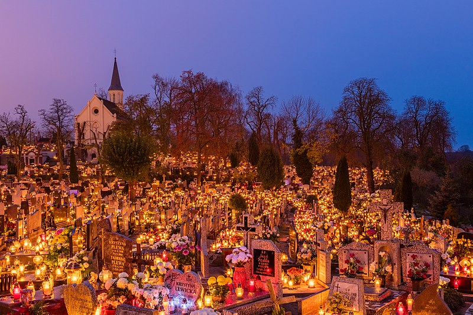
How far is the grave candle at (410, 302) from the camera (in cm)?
977.3
